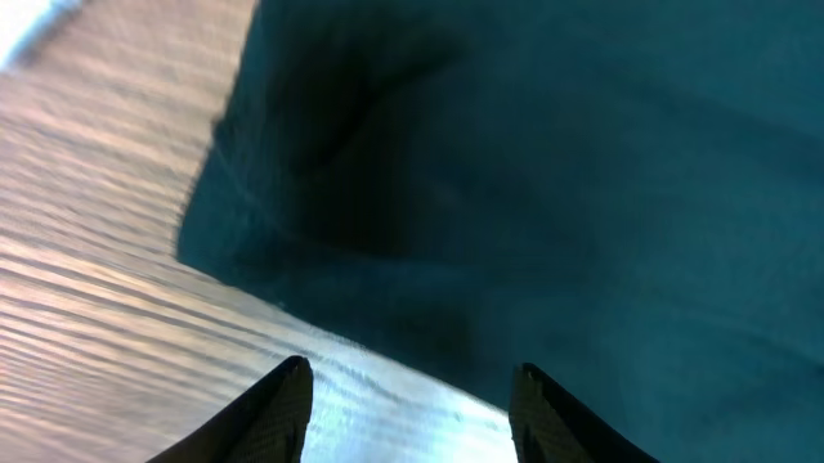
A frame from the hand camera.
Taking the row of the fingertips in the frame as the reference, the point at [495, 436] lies below it.
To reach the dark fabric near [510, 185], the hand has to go right.
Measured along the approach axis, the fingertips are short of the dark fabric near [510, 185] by 5 cm.
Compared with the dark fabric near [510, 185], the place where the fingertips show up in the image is lower.
